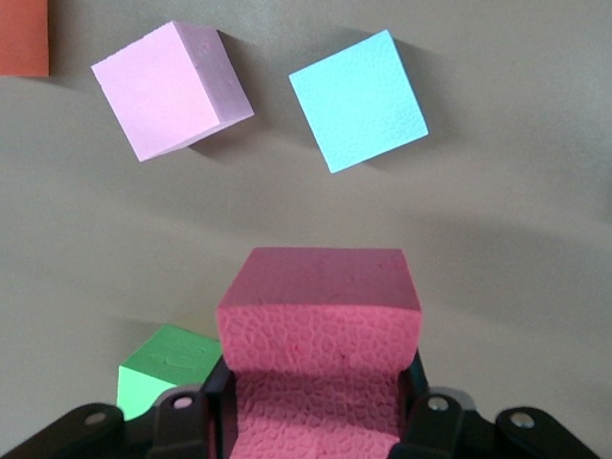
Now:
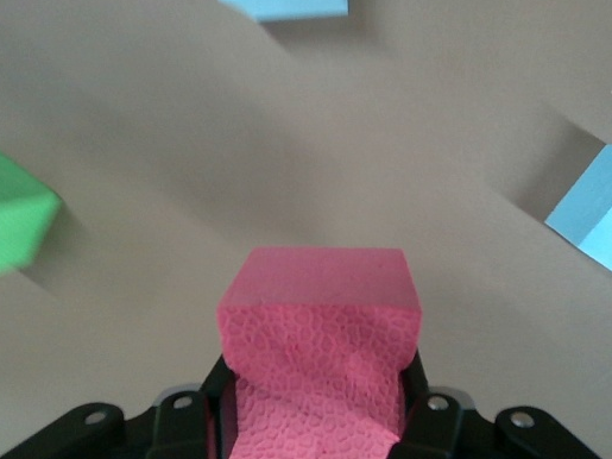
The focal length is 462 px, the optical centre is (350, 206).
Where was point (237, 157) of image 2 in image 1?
hidden
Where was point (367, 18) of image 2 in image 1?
[444, 120]
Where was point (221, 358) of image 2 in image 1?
on the gripper
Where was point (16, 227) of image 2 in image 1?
hidden
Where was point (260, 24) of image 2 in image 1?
hidden
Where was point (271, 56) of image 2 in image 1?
[371, 179]
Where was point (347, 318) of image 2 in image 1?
moved
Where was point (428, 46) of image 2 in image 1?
[506, 125]
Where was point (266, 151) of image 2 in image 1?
hidden
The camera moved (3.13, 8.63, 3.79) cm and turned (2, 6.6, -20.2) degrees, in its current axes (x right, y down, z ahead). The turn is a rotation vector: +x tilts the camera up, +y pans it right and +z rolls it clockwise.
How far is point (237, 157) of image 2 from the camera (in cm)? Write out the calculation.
Match in image 1: hidden, so can't triangulate
Depth: about 30.6 cm
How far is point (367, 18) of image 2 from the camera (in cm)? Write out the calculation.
Match in image 1: (444, 120)
Lens distortion: small
With the camera's turn undone = (444, 120) rotated by (-2, -6.6, 20.2) degrees = (411, 165)
Disparity in y = 165 - 18 = 147 px
Pixels from centre = 165 - 206 = -41 px
Depth = (focal length * move down - pixels from centre * move ahead) / disparity = (462 * 8.63 - (-41) * 3.79) / 147 = (3987.06 - (-155.39)) / 147 = 4142.45 / 147 = 28.2 cm
